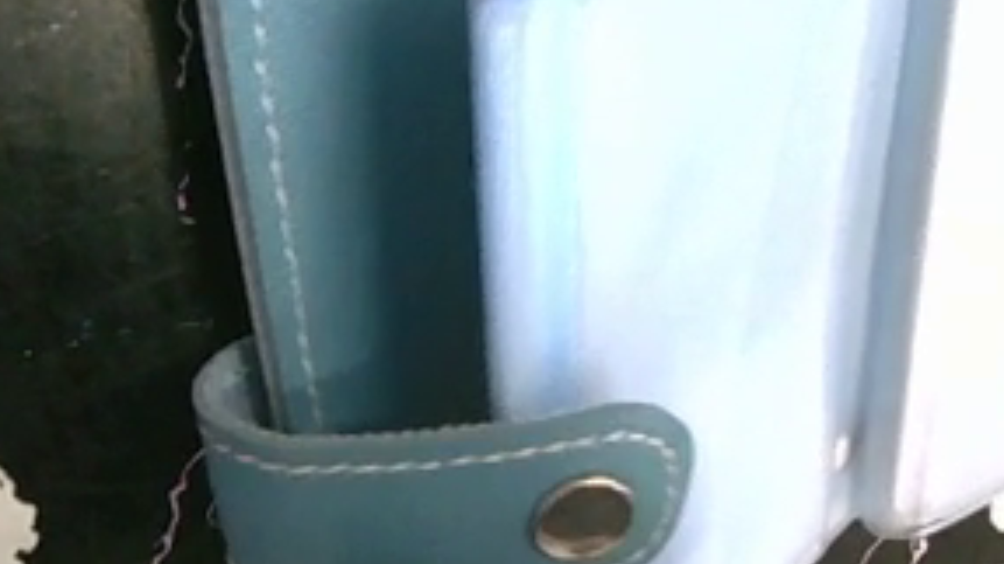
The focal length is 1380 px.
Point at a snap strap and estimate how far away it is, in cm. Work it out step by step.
Pixel: (453, 523)
Endpoints: (209, 473), (662, 539)
Size in the image = √((662 - 209)² + (539 - 473)²) = 458 px
Actual size ≈ 4.0 cm
Distance from the camera = focal length × actual size / size in the image = 1380 × 4.0 / 458 = 12.1 cm
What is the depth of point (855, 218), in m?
0.159
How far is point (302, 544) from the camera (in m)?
0.118
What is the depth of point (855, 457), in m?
0.186
